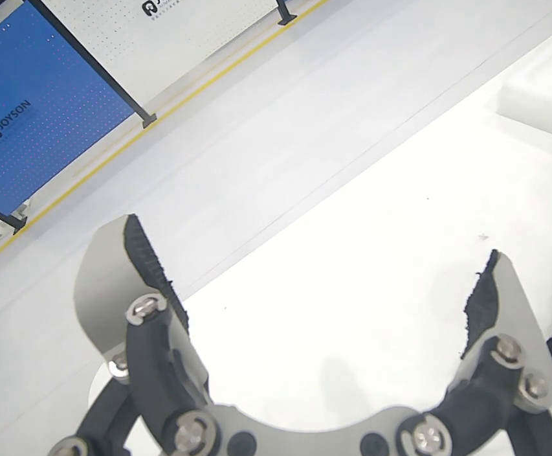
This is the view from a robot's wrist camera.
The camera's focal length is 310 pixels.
Compute the depth of pixel 504,9 in camera coordinates. Give it in centimetres. It's 140.9 centimetres away.
Along the viewing direction, how far away is pixel 134,371? Give it in centimetres. Approximately 7.5 centimetres.
Relative to the camera, is pixel 392,30 farther off than pixel 450,184? Return a boolean. true
